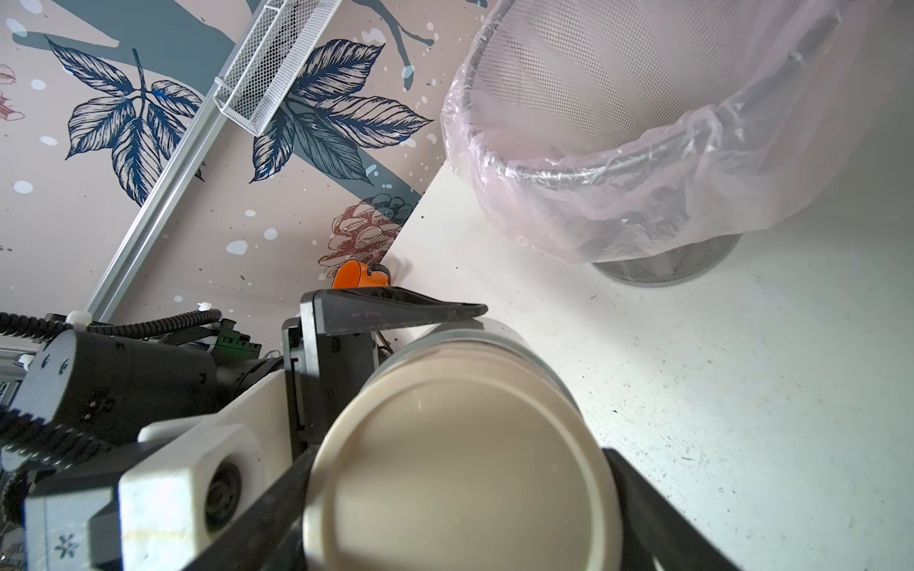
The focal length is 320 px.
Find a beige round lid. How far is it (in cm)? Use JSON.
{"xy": [461, 474], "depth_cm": 7.9}
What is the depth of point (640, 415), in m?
0.362
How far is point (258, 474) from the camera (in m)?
0.114
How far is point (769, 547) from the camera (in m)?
0.279
